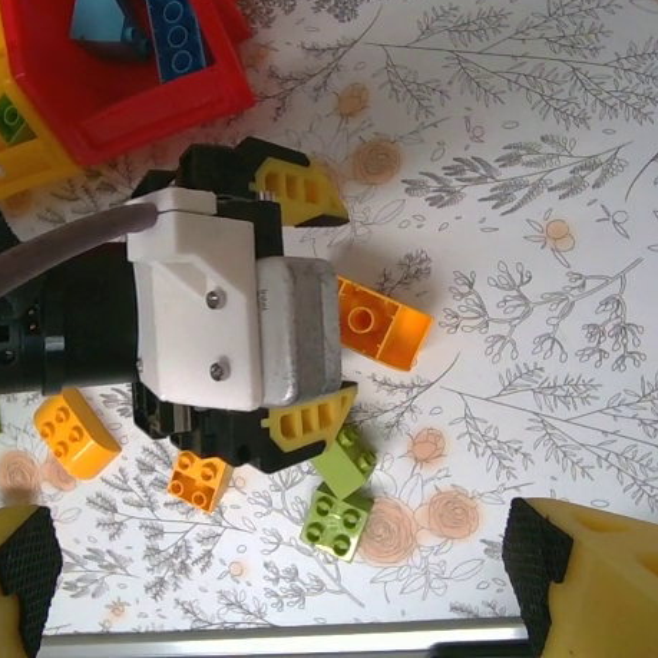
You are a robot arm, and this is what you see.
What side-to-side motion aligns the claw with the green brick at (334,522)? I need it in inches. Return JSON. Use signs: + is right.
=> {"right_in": 1.3}
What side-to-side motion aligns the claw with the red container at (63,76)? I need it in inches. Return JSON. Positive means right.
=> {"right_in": -5.0}
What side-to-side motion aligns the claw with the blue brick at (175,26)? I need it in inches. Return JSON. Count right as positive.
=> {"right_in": -2.3}
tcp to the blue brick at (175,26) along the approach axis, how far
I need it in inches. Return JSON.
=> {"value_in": 12.2}
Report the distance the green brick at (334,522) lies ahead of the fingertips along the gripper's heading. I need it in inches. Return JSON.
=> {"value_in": 6.4}
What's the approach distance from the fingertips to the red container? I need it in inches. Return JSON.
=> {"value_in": 11.8}
